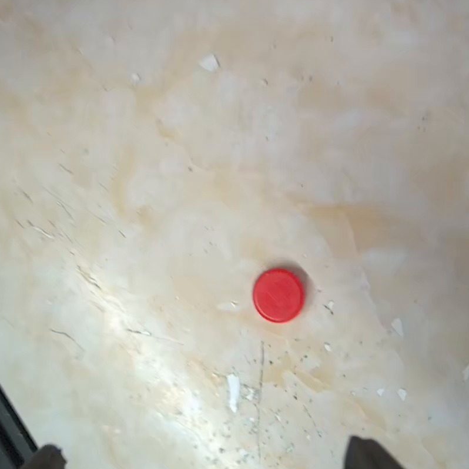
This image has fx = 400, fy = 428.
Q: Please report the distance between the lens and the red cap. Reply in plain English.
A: About 23.2 cm from the camera.
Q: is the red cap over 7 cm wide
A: no
